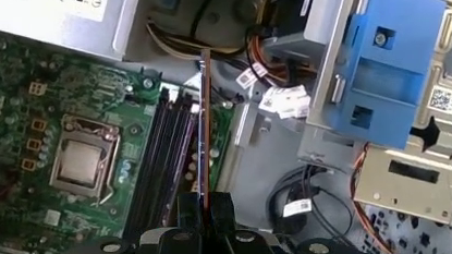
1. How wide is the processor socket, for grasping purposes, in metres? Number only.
0.049
